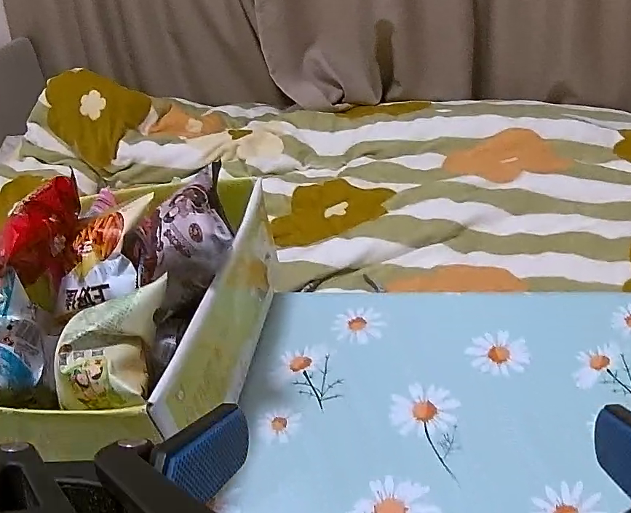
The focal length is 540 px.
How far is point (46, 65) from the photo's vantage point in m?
1.64

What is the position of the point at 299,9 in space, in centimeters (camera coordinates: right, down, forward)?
(-6.6, -67.9, 139.8)

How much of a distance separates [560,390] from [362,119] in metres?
1.00

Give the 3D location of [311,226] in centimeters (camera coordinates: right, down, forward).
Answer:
(-0.9, -5.9, 107.0)

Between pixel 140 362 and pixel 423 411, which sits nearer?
pixel 140 362

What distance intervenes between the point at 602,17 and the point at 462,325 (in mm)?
1237

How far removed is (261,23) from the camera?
1357 millimetres

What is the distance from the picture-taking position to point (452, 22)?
1.38 metres

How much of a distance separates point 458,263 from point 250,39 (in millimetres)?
1019

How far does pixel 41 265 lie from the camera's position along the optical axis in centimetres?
40.8

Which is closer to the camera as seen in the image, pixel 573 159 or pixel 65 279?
pixel 65 279

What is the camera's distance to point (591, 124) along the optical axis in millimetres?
1205

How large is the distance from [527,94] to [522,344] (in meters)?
1.22

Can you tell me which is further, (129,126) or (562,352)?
(129,126)

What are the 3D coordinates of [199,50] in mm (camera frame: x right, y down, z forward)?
(-381, -640, 1599)

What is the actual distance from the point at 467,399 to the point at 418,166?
79.8cm

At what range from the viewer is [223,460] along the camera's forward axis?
11.3 cm

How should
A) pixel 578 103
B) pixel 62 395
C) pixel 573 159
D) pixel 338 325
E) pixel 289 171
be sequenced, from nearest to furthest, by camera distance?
1. pixel 62 395
2. pixel 338 325
3. pixel 573 159
4. pixel 289 171
5. pixel 578 103

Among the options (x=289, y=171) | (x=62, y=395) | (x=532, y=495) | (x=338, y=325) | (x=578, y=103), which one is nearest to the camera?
(x=62, y=395)

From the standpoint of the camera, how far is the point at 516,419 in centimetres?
41.6

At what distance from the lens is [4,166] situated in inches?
50.46

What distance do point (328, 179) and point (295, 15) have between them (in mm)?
540

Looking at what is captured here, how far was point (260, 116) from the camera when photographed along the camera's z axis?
1.53 meters
